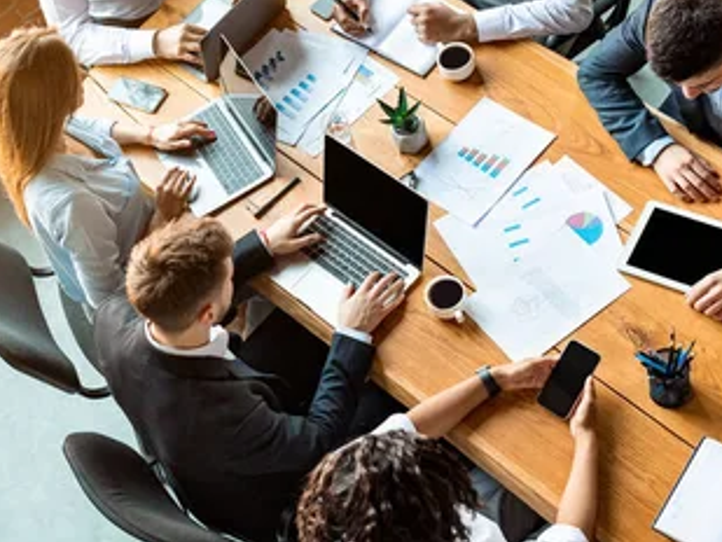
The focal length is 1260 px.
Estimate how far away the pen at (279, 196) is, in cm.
310.0
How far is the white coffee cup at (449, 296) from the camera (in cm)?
278.3
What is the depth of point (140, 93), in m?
3.381
